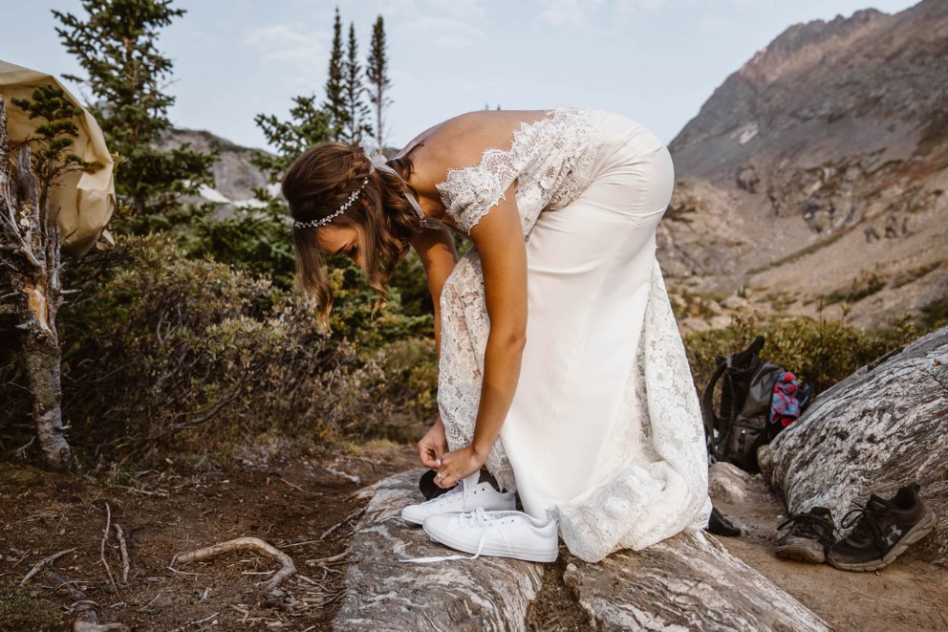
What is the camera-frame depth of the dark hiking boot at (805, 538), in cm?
264.3
